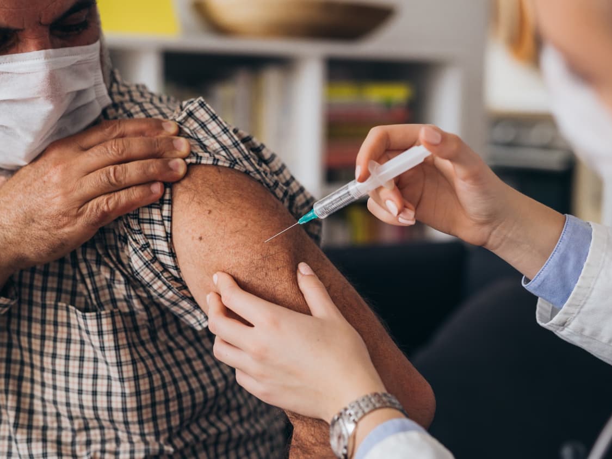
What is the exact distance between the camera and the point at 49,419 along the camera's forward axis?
120 cm

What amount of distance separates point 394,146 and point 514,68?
4.47m

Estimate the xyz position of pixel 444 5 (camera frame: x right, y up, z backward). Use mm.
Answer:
(644, 1039, -3318)

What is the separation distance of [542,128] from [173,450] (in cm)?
429

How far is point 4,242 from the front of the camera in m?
1.08

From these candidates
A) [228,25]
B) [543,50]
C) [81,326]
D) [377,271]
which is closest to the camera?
[543,50]

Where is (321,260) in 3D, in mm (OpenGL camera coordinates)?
(23, -45, -1058)

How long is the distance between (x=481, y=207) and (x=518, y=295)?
3.18 feet

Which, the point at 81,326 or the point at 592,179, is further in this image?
the point at 592,179

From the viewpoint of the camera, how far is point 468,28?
337 cm

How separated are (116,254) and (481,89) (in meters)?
2.62

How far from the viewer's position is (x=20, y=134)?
3.60 feet

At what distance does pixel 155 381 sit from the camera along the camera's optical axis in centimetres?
118

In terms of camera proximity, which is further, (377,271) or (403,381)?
(377,271)

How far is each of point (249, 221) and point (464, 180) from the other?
12.2 inches

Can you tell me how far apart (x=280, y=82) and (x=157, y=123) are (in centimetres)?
170

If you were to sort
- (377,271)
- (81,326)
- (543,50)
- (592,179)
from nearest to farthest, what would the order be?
(543,50) → (81,326) → (377,271) → (592,179)

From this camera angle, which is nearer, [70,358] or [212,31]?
[70,358]

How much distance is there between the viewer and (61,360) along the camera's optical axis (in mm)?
1186

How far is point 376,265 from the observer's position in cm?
222

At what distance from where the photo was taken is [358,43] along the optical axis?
288cm

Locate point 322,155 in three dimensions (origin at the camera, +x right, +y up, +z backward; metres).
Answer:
(0.07, 0.28, -2.78)

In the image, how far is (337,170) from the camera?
2937 mm
